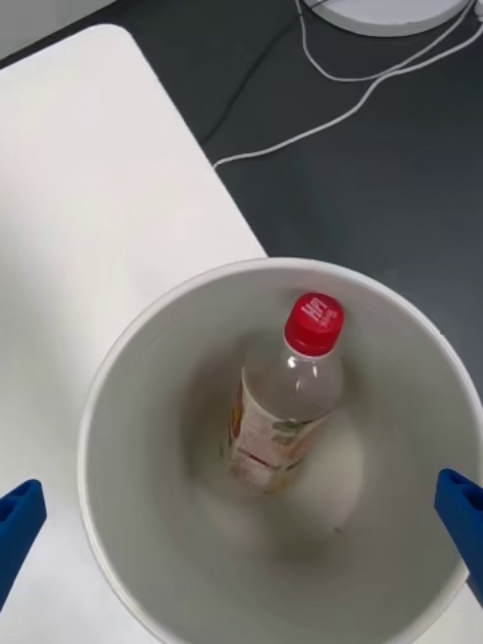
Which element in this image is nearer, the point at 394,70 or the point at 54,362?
the point at 54,362

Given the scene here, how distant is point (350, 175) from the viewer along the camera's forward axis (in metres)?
1.38

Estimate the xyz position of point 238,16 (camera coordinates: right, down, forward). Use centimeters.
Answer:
(-1.0, -90.3, 156.6)

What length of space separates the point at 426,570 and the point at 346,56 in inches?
59.98

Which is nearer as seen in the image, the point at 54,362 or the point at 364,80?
the point at 54,362

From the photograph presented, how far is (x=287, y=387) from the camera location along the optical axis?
328 mm

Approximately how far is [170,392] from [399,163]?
1206 millimetres

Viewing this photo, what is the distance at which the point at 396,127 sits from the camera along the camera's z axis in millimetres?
1408

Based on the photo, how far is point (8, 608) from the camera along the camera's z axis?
1.492 feet

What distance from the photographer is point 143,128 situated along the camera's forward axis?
23.36 inches

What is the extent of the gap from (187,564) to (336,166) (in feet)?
4.06

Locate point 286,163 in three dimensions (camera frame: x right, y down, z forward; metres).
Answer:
(0.118, -0.419, 1.400)

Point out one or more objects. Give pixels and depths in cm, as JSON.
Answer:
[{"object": "gray bin", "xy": [168, 575], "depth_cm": 29.0}, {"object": "bottle", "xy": [284, 410], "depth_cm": 33.0}]

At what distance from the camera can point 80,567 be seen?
462 millimetres

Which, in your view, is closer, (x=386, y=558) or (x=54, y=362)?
(x=386, y=558)

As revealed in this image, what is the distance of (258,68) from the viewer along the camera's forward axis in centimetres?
150.3

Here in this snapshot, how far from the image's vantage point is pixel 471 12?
4.938ft

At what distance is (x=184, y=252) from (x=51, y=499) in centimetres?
27.2
